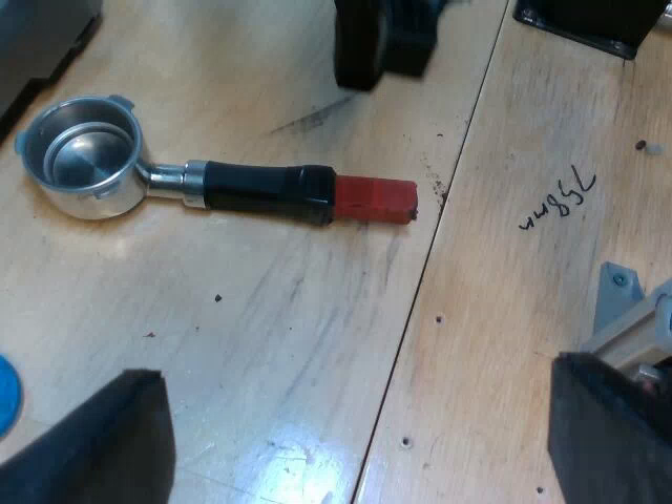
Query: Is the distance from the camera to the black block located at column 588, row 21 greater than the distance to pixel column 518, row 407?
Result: Yes.
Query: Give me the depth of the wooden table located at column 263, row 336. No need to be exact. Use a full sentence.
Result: The z-distance from the camera to the wooden table located at column 263, row 336 is 33 cm.
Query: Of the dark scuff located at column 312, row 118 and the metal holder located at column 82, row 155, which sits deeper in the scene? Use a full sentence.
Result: When the dark scuff located at column 312, row 118 and the metal holder located at column 82, row 155 are compared by camera distance, the farther is the dark scuff.
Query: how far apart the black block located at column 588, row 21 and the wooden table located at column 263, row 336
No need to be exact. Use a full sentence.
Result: The black block located at column 588, row 21 and the wooden table located at column 263, row 336 are 33 cm apart.
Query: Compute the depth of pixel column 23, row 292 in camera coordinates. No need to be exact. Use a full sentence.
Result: The distance between the lens and pixel column 23, row 292 is 33 cm.
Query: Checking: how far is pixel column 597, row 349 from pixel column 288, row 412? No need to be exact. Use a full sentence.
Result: The vector from pixel column 597, row 349 to pixel column 288, row 412 has a length of 16 cm.
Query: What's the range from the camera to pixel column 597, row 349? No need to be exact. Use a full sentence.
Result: The depth of pixel column 597, row 349 is 33 cm.
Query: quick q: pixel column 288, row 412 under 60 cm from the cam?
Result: Yes.
